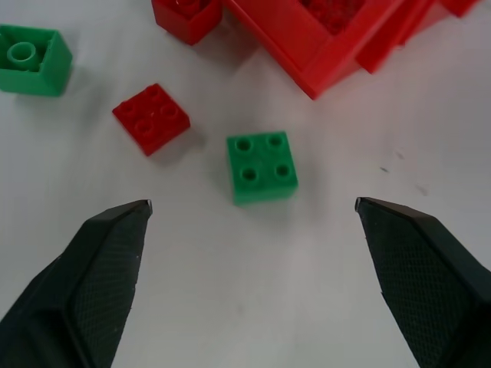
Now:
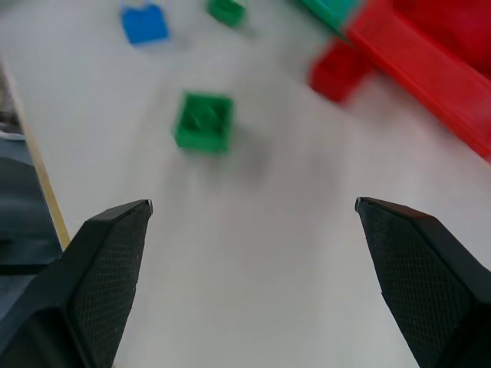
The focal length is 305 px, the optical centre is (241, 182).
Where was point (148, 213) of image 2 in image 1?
on the gripper
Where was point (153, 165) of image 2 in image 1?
out of view
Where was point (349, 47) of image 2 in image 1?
out of view
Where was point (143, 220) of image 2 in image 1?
on the gripper
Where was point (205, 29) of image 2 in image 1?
out of view
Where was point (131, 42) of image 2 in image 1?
out of view
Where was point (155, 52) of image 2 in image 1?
out of view
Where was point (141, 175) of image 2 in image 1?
out of view
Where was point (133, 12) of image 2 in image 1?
out of view
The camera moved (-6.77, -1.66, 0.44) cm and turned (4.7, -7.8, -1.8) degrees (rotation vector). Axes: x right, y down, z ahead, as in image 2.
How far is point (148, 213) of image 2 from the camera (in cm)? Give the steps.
Match in image 1: it moves with the camera, so can't triangulate
Estimated depth ≈ 9.9 cm
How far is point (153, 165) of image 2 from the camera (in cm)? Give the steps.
Match in image 1: out of view, so can't triangulate
Estimated depth ≈ 19.8 cm
